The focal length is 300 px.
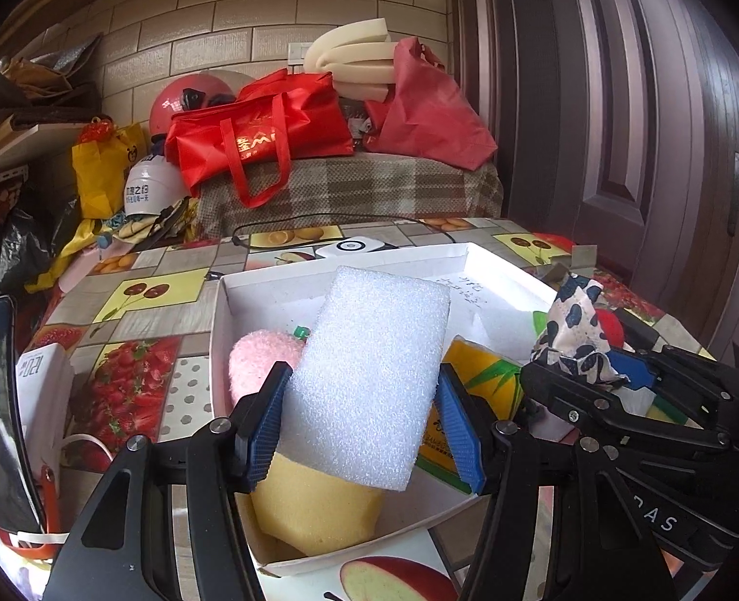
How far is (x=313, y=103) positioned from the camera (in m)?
0.508

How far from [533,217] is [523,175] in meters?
0.135

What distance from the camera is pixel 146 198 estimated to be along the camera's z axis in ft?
1.780

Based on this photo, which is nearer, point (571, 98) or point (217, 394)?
point (217, 394)

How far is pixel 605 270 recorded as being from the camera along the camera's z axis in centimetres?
59.4

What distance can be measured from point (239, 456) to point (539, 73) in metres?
0.948

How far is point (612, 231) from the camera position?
21.79 inches

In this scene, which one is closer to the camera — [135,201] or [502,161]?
[135,201]

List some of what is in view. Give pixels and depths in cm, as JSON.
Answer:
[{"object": "foam block", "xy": [371, 383], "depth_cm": 10.1}]

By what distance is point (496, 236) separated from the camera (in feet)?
1.658

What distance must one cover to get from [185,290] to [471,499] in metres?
0.370

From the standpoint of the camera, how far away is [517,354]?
0.768 ft

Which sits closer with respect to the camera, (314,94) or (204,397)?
(204,397)

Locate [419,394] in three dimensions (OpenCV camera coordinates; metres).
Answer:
(0.018, 0.033, 0.099)

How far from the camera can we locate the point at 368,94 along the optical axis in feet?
2.072

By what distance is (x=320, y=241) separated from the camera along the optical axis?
461 mm

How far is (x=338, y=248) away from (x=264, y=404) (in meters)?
0.342

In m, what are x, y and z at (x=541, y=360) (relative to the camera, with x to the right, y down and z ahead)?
(0.081, 0.028, 0.122)
